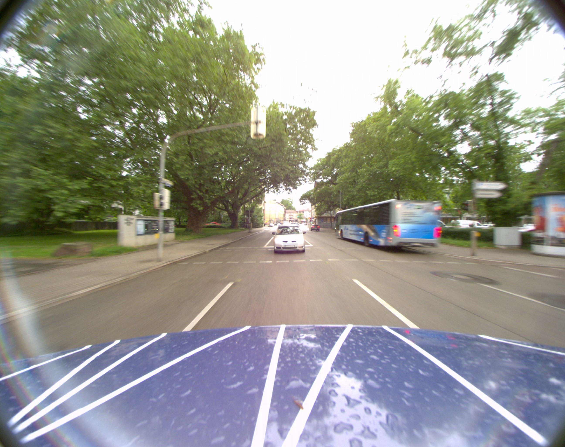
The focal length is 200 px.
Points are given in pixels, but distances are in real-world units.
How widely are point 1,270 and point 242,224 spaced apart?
51765mm

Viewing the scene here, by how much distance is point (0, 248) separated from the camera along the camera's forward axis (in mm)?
11157

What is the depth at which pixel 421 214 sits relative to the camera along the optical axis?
988 cm

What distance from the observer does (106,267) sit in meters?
7.66

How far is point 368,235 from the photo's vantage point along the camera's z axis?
44.4ft

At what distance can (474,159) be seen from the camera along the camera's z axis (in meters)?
13.0

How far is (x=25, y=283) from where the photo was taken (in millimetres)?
5604

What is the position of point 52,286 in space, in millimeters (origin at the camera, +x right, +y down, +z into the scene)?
(-6346, 1675, 5452)

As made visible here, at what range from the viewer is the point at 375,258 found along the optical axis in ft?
31.3

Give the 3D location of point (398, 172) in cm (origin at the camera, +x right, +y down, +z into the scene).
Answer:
(1109, -510, 1913)

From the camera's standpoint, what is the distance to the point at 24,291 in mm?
5046

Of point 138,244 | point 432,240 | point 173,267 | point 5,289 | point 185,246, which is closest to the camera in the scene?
point 5,289

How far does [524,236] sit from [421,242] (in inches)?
350

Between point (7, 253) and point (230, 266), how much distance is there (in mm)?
11638

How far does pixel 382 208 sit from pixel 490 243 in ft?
31.9

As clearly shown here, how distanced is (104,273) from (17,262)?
4706 mm

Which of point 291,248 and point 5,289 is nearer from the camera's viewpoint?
point 5,289

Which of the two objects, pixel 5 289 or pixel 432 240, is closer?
pixel 5 289

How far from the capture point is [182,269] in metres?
7.75

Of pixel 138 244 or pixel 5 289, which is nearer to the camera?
pixel 5 289

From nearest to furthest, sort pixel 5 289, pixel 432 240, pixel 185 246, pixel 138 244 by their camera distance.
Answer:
pixel 5 289
pixel 432 240
pixel 138 244
pixel 185 246

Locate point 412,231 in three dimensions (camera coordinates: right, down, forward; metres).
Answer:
(6.42, 0.30, 9.87)

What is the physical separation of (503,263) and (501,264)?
1.11ft
